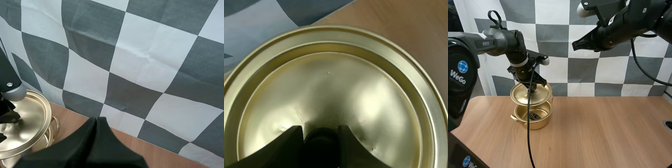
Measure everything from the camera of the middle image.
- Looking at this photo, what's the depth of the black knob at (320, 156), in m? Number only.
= 0.114
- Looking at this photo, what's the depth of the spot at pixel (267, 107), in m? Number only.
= 0.150
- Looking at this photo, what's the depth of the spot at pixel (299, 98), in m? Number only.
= 0.148
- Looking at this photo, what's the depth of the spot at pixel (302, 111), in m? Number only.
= 0.147
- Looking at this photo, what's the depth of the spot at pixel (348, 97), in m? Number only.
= 0.144
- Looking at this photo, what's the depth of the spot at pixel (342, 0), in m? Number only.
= 0.296
